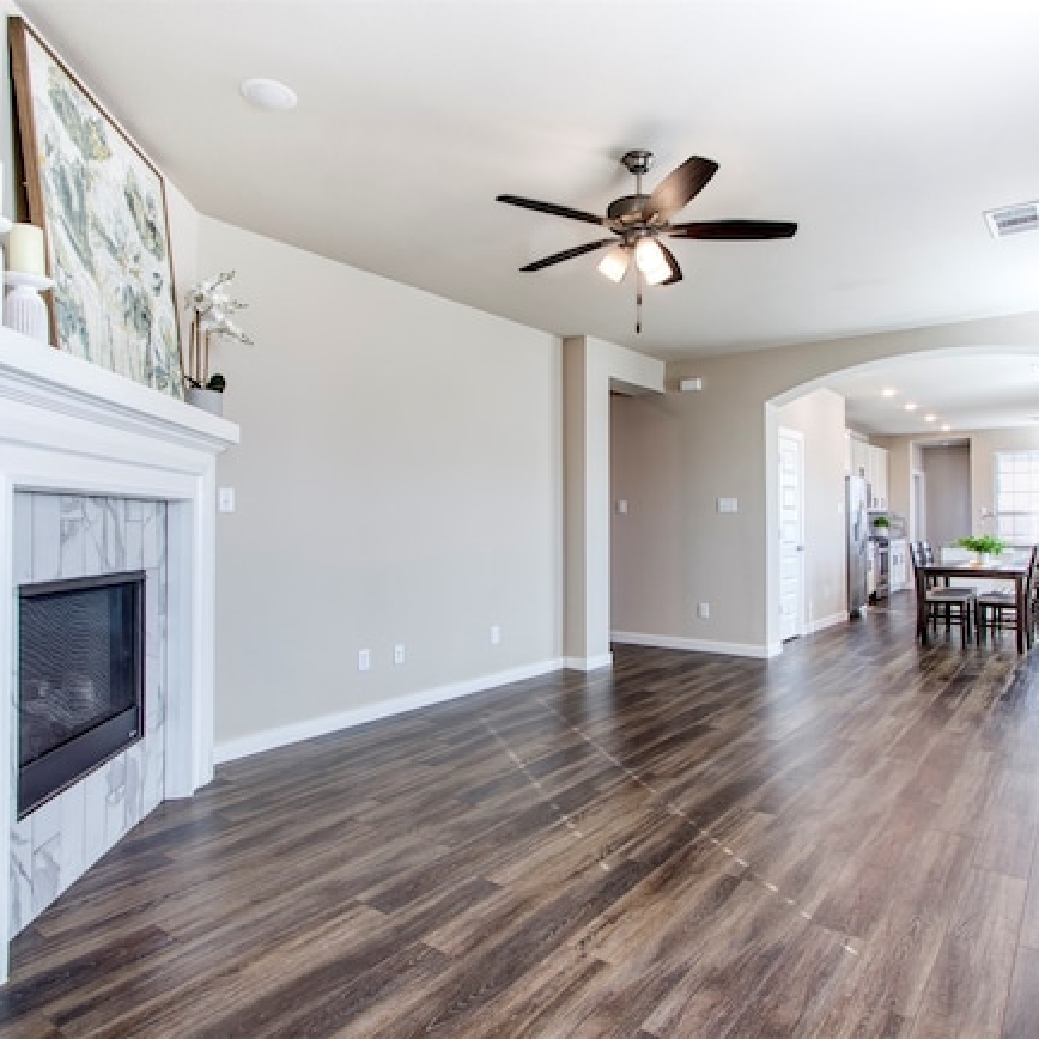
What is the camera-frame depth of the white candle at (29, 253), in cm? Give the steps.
Edge pixels: (27, 223), (27, 274)
Real size across the view ≈ 14.8 cm
Size in pixels = 274 - 223 = 51 px
Focal length ≈ 710 px
Distance from the camera = focal length · real size / size in pixels = 710 · 14.8 / 51 = 206.0 cm
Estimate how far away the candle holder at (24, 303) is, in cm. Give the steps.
Edge pixels: (27, 273), (27, 336)
Real size across the view ≈ 18.4 cm
Size in pixels = 336 - 273 = 63 px
Distance from the camera = focal length · real size / size in pixels = 710 · 18.4 / 63 = 207.4 cm
